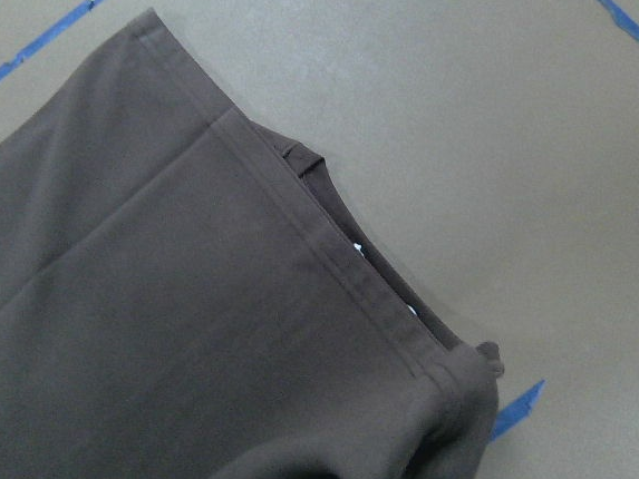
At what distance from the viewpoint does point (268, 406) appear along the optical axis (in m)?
0.31

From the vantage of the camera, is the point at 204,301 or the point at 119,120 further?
the point at 119,120

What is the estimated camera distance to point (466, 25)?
334mm

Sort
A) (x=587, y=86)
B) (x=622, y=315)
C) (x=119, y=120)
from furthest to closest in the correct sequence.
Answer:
1. (x=119, y=120)
2. (x=587, y=86)
3. (x=622, y=315)

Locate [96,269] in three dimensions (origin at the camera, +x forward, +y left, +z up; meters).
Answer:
(0.344, 0.149, -0.020)

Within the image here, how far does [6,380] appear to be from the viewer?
340 millimetres

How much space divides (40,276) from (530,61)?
35.1cm

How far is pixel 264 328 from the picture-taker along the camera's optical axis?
1.050ft

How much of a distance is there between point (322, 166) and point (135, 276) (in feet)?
0.47

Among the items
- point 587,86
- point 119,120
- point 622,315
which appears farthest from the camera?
point 119,120

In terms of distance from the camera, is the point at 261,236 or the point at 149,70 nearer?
the point at 261,236

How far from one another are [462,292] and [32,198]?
297 mm

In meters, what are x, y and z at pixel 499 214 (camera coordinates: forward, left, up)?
(0.310, -0.108, 0.015)

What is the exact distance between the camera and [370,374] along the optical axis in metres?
0.30

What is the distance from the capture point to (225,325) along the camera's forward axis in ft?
1.06

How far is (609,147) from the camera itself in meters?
0.31

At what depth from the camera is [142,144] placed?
14.00 inches

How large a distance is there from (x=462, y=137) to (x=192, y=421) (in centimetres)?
24.2

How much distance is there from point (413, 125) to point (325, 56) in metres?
0.08

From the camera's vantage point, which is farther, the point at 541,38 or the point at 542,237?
the point at 541,38

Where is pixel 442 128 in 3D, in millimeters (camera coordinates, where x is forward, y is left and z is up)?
(325, -77, 70)

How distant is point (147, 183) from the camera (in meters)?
0.35

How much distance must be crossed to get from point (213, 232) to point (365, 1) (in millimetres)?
187
